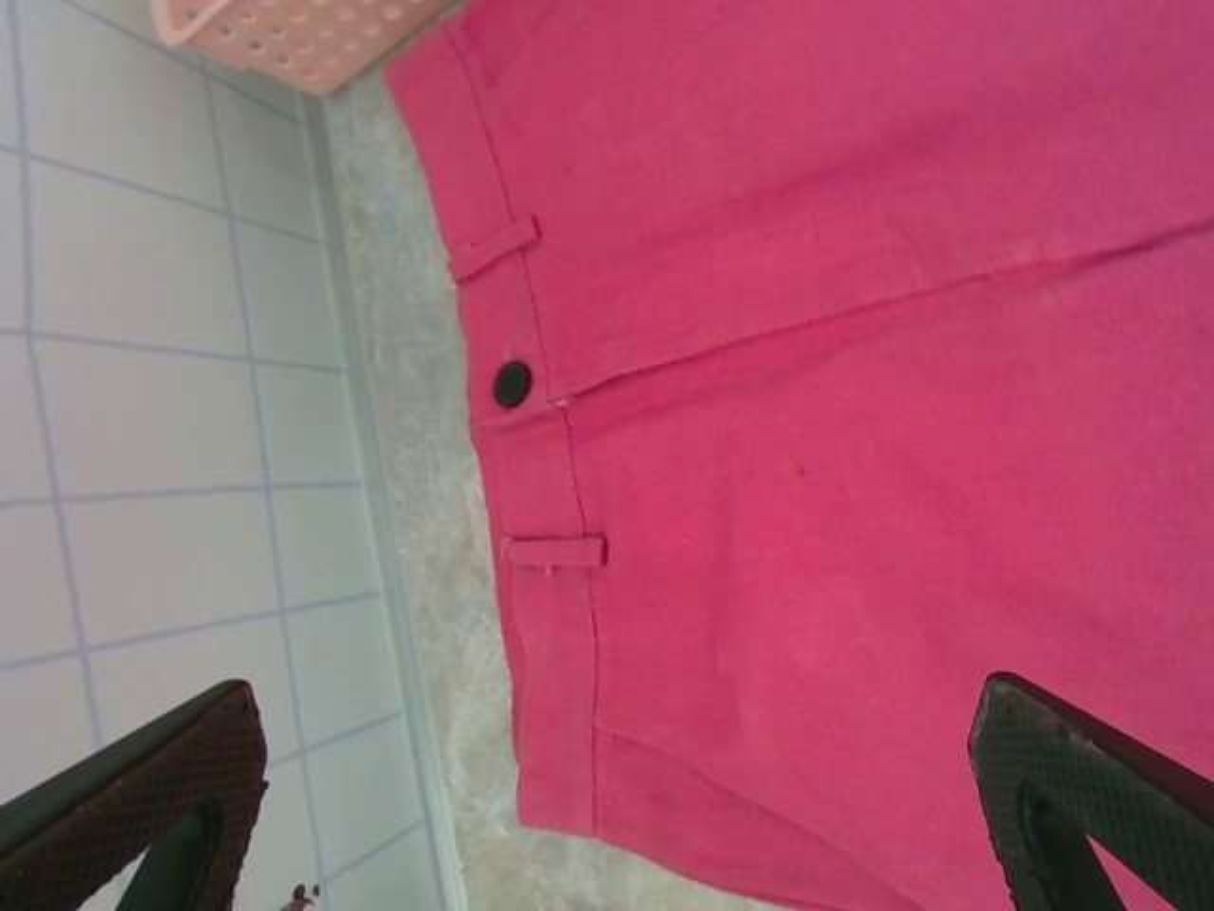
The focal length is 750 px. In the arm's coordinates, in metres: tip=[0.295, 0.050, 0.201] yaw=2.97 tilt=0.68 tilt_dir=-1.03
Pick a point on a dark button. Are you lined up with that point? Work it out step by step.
Dark button: at (513, 384)
Going straight down, the gripper lands at: (871, 564)
Gap right in the picture ≈ -0.153 m
Gap up in the picture ≈ 0.076 m
Picture right, in the arm's axes = (cos(yaw), sin(yaw)) = (cos(2.97), sin(2.97)) = (-0.985, 0.171)
Picture up, in the arm's axes = (-sin(yaw), cos(yaw)) = (-0.171, -0.985)
Move = gap right × picture right + gap up × picture up = -0.153 × (-0.985, 0.171) + 0.076 × (-0.171, -0.985) = (0.138, -0.101) m
Target = tip + move = (0.295, 0.050) + (0.138, -0.101) = (0.433, -0.051) m
Distance to move = √(0.138² + (-0.101)²) = 0.171 m
Lined up (within 0.02 m)? 0.171 ≥ 0.02, so no
